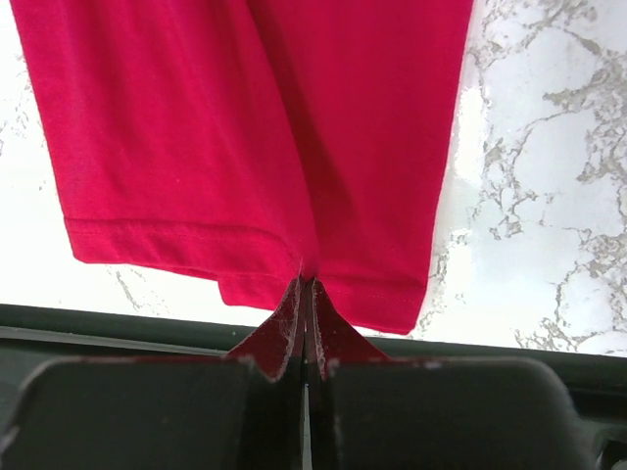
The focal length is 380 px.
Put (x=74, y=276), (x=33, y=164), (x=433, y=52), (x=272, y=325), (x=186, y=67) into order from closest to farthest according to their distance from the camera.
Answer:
1. (x=272, y=325)
2. (x=433, y=52)
3. (x=186, y=67)
4. (x=33, y=164)
5. (x=74, y=276)

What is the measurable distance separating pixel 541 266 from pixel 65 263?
250 millimetres

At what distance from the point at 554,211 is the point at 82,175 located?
0.217 m

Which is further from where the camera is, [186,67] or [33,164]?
[33,164]

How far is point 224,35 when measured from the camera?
0.151 metres

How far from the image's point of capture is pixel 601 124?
0.139 meters

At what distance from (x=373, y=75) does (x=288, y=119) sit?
1.49 inches

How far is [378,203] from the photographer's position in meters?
0.161

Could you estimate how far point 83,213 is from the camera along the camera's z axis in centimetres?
19.7

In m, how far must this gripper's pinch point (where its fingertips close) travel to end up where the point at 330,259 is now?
0.029

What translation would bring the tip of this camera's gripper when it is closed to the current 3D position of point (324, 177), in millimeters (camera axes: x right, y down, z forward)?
(7, -45, 13)

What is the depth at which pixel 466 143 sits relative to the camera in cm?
15.1

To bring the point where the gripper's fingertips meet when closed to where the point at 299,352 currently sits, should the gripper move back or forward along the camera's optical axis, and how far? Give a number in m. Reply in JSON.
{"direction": "back", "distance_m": 0.068}

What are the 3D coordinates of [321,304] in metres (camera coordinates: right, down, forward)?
(0.003, 0.021, 0.117)

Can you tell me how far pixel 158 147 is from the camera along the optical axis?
17.8 cm

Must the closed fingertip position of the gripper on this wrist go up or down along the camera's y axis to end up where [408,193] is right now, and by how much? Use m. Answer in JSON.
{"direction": "up", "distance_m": 0.038}

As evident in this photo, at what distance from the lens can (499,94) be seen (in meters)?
0.142

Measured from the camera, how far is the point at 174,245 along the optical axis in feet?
0.630

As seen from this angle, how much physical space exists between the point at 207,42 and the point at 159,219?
0.283ft

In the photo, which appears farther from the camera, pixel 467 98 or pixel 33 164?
pixel 33 164

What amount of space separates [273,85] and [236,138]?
0.089ft

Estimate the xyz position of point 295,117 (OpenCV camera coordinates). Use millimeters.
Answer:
(-7, -49, 157)

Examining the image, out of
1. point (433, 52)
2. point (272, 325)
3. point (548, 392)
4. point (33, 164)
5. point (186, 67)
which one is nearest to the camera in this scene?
point (548, 392)

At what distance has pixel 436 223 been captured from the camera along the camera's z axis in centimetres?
16.6

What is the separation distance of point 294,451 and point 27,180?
0.216m

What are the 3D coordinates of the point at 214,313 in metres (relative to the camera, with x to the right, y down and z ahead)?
(-0.054, 0.043, 0.212)
